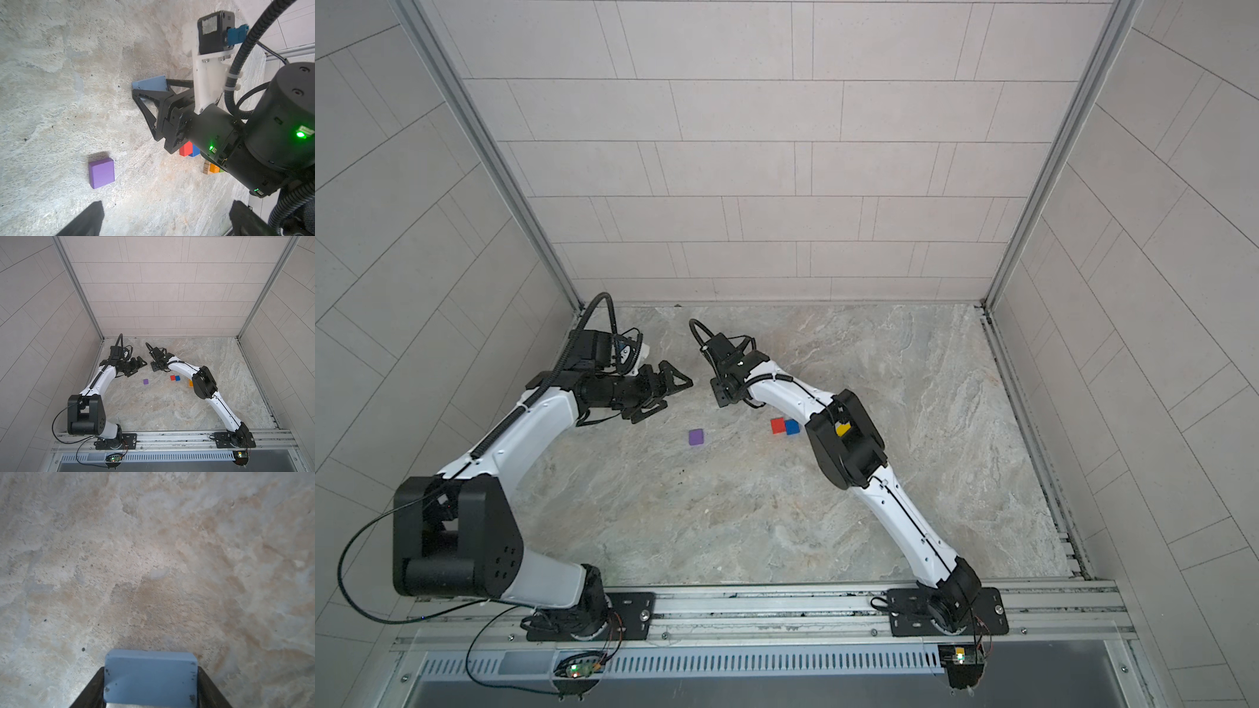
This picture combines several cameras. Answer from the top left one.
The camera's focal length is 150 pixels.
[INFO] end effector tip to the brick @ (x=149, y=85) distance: 18.1 cm
